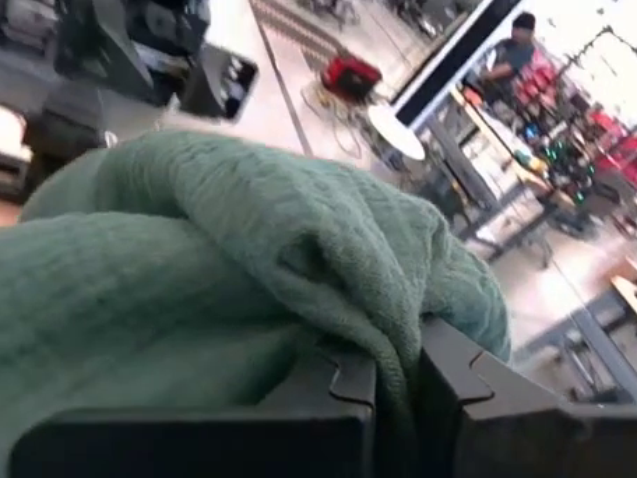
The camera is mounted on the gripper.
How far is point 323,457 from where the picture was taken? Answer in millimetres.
Depth: 33 millimetres.
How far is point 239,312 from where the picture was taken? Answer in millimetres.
Depth: 92 millimetres.
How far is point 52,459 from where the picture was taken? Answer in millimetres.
Depth: 33 millimetres.
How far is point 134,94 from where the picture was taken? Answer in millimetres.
Depth: 294 millimetres.
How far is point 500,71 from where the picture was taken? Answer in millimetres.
Depth: 4649 millimetres.
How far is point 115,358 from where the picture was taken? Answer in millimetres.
Depth: 87 millimetres.
